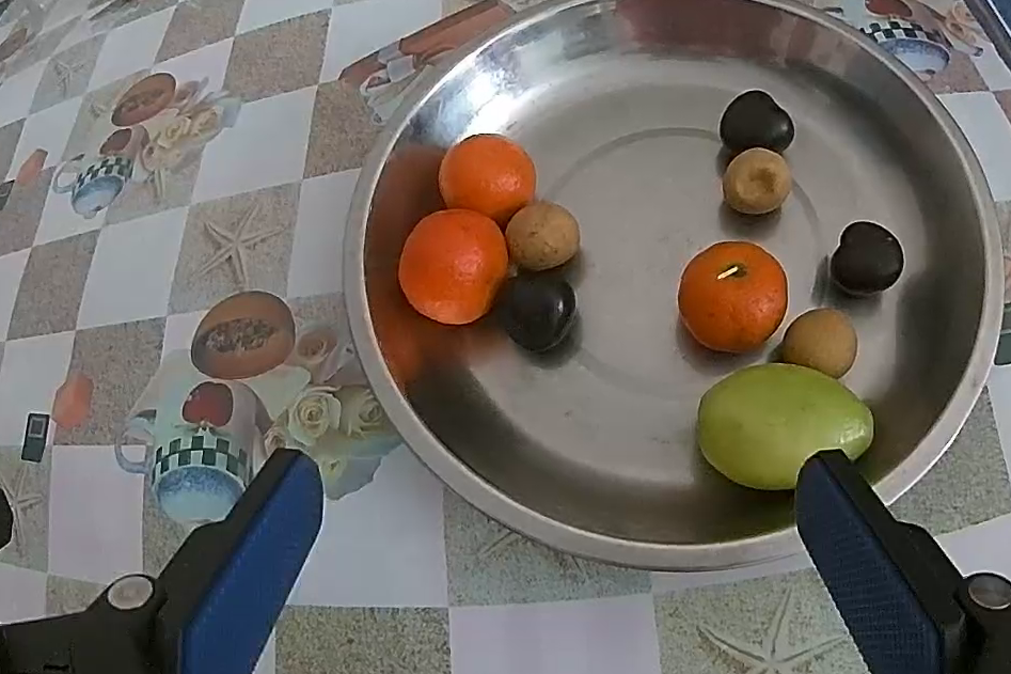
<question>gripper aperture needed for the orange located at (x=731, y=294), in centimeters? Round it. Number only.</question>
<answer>4</answer>
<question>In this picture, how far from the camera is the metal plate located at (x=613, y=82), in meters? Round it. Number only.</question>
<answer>0.28</answer>
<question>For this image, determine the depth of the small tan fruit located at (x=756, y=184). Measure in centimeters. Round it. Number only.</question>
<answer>23</answer>
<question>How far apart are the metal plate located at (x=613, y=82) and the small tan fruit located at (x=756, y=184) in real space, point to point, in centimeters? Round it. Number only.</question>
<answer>9</answer>
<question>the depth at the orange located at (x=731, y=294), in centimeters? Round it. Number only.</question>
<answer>20</answer>
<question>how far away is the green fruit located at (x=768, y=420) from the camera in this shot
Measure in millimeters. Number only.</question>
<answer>181</answer>
